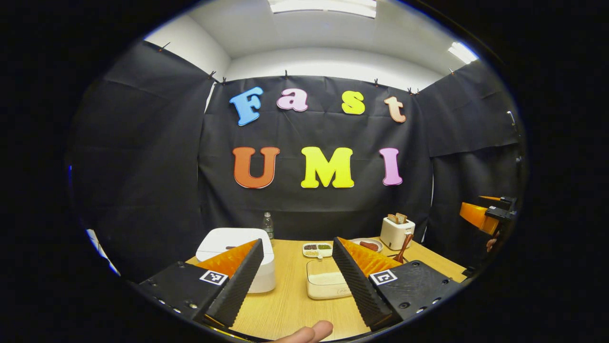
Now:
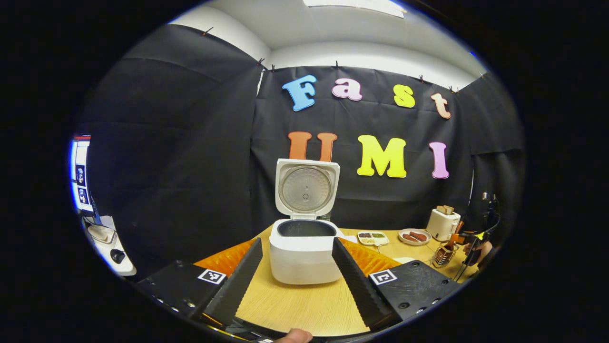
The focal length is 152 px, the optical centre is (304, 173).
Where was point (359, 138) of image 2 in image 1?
[303, 150]
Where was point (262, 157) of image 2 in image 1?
[209, 174]
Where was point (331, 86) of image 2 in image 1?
[277, 98]
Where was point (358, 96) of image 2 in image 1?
[304, 106]
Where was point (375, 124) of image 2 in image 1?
[320, 135]
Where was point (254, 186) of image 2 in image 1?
[204, 202]
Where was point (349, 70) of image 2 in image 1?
[298, 79]
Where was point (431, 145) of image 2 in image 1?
[381, 151]
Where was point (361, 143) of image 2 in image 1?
[305, 155]
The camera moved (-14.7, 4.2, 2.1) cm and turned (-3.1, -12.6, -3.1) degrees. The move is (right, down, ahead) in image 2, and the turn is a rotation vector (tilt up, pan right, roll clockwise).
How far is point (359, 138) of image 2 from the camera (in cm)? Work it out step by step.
Same point in image 1: (303, 150)
Lens distortion: too large to triangulate
Depth by eye ≈ 88.2 cm
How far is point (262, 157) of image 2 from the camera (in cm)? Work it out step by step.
Same point in image 1: (209, 174)
Lens distortion: too large to triangulate
Depth by eye ≈ 95.0 cm
